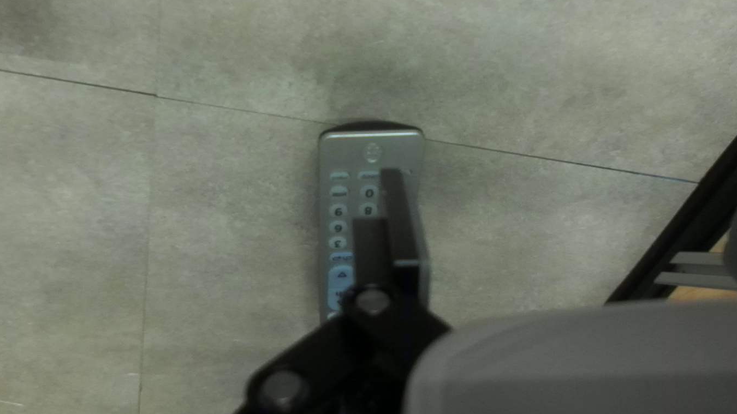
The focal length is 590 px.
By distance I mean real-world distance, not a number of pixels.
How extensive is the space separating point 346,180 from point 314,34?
68 millimetres

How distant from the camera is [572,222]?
35.1cm

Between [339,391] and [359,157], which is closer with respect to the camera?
[339,391]

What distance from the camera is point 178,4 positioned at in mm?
235

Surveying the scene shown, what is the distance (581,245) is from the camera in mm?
366

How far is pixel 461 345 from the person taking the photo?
80mm

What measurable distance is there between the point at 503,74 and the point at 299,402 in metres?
0.217

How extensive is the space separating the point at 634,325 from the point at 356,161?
196mm

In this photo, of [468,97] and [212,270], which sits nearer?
[468,97]

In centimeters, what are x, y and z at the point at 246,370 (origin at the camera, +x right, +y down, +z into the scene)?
(-8.7, 11.6, 42.4)

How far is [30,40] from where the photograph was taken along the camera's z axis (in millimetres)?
239

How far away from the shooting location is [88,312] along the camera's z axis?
36.5 cm

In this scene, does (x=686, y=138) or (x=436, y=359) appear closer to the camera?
(x=436, y=359)

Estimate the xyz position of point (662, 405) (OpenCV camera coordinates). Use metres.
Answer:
(0.034, 0.023, 0.070)

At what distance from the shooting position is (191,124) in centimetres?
27.6

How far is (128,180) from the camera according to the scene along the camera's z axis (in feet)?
0.968

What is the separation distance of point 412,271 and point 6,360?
0.383 m
